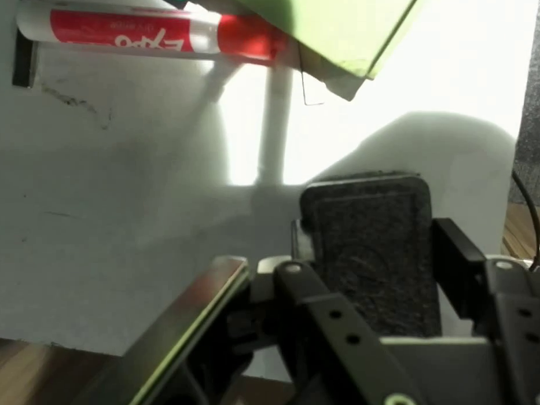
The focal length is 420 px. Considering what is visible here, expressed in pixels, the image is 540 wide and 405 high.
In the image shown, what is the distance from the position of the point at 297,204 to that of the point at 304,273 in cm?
7.7

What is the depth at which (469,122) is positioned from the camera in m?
0.175

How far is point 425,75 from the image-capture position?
176 mm

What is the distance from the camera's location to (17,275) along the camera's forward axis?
22.5 cm

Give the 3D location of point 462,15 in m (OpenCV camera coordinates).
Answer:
(0.078, -0.076, 0.168)

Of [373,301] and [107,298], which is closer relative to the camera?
[373,301]

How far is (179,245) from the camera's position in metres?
0.209

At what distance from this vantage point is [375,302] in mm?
151

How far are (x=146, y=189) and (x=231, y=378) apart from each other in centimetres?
12.0

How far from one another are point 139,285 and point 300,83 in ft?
0.407

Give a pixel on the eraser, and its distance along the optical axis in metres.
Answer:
(367, 242), 0.159 metres

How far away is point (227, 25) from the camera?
0.177 meters

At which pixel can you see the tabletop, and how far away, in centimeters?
(75, 242), 21.9 centimeters

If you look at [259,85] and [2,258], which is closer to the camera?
[259,85]

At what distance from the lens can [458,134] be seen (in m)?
0.177

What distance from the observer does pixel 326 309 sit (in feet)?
0.319

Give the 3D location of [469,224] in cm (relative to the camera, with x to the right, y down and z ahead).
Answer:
(8.8, 1.0, 18.2)

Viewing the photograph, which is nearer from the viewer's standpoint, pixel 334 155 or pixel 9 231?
pixel 334 155

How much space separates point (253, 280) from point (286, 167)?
0.078m
